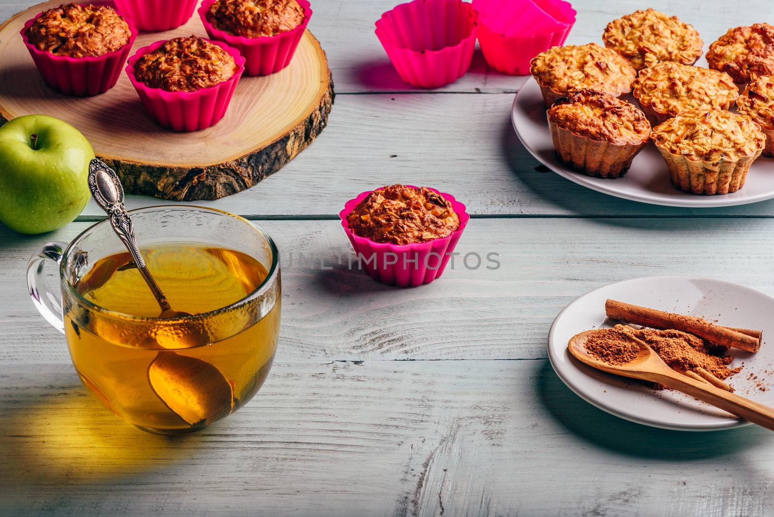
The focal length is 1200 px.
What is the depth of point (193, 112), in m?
0.775
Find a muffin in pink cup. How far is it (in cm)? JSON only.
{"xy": [404, 233], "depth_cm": 67.4}
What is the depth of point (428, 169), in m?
0.796
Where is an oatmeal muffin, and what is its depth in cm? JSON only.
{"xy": [709, 149], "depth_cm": 73.8}
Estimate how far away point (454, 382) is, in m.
0.633
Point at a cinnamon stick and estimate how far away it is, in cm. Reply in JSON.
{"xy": [683, 324], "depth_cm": 63.6}
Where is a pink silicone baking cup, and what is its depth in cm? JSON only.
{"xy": [406, 254], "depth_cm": 67.0}
